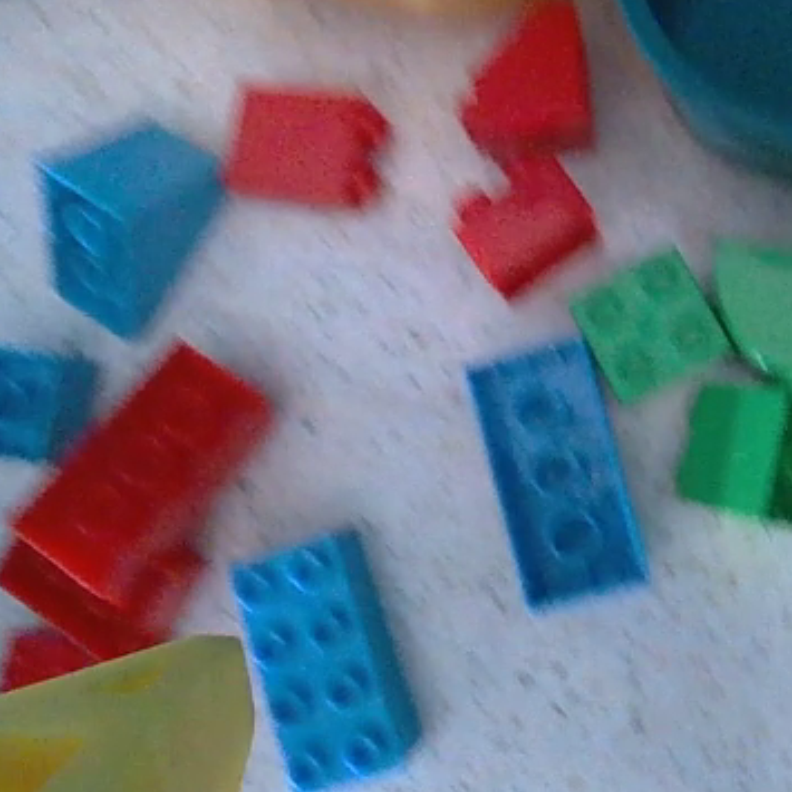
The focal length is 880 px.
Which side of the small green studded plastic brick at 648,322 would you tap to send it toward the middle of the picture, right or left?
right

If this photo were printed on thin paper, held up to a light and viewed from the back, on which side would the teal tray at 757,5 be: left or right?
left

